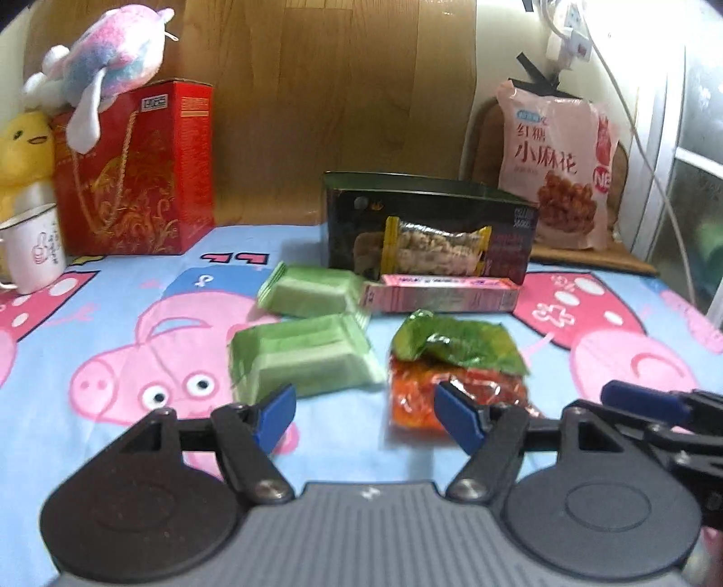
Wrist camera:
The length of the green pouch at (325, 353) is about 3.4 inches.
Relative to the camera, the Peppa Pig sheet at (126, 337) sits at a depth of 7.9 inches.
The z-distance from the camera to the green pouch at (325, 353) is 7.2 inches.
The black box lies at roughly 9.9 inches from the camera.
